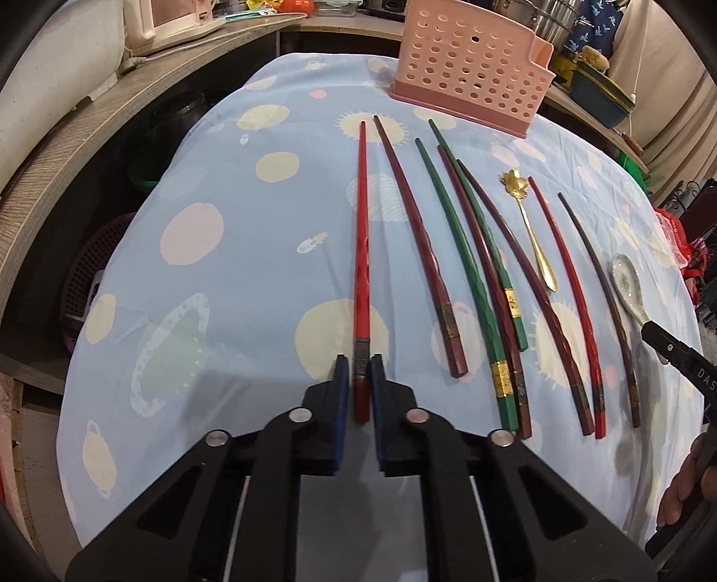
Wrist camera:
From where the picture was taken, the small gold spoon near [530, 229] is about 0.19 m away.
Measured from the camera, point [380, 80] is 0.29 m away.
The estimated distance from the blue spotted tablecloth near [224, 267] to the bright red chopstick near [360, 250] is 0.08 m.
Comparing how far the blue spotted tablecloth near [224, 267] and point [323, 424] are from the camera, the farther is the blue spotted tablecloth near [224, 267].
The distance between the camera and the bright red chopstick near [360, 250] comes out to 0.16 m.
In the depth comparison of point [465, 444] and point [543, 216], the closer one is point [465, 444].
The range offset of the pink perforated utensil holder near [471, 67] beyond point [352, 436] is 0.10 m.
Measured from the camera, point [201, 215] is 0.16 m away.
